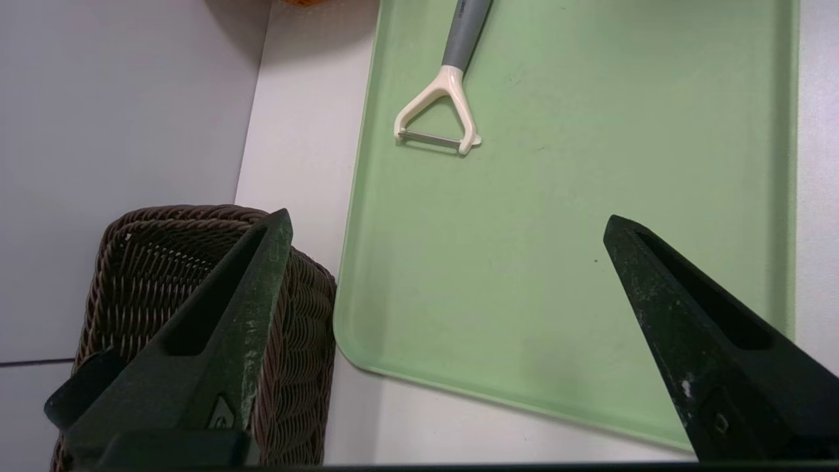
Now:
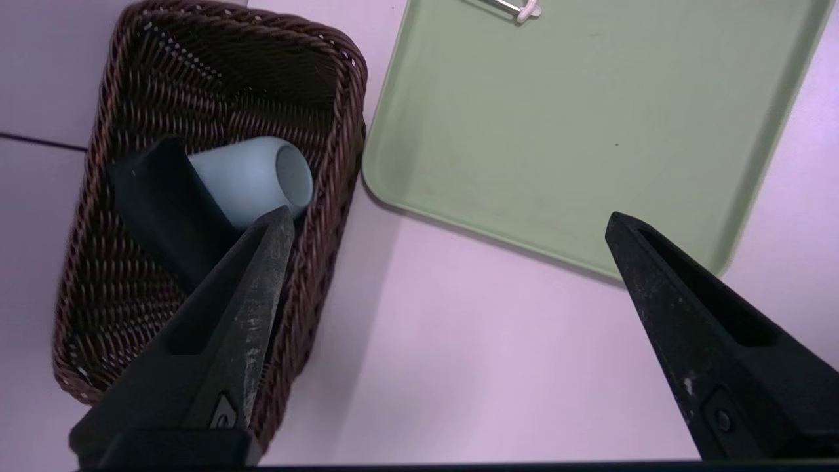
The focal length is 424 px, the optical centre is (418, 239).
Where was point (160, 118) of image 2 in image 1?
[146, 314]
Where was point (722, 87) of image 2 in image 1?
[700, 173]
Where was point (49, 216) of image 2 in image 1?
[33, 433]
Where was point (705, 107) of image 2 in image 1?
[687, 200]
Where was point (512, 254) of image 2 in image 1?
[505, 412]
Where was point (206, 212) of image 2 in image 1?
hidden
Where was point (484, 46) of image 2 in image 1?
[434, 185]
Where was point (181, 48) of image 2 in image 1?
[161, 248]
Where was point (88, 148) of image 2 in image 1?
[75, 357]
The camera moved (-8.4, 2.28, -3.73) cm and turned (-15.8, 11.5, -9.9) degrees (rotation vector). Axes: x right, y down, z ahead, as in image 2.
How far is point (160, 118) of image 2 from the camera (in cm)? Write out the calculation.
Same point in image 1: (146, 314)
Lens distortion: small
Corrected for the turn = (146, 314) rotated by (15.8, -11.5, 9.9) degrees = (4, 134)
Shift in x = 4 − 160 = -156 px
Pixels from centre = 4 − 418 = -414 px
Depth = (focal length × move right − pixels from centre × move ahead) / shift = (424 × (-8.4) − (-414) × (-3.73)) / (-156) = (-3561.6 − 1544.22) / (-156) = -5105.82 / (-156) = 32.7 cm
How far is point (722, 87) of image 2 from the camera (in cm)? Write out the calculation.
Same point in image 1: (700, 173)
Lens distortion: small
Corrected for the turn = (700, 173) rotated by (15.8, -11.5, 9.9) degrees = (620, 102)
Shift in x = 620 − 722 = -102 px
Pixels from centre = 620 − 418 = 202 px
Depth = (focal length × move right − pixels from centre × move ahead) / shift = (424 × (-8.4) − 202 × (-3.73)) / (-102) = (-3561.6 − (-753.46)) / (-102) = -2808.14 / (-102) = 27.5 cm
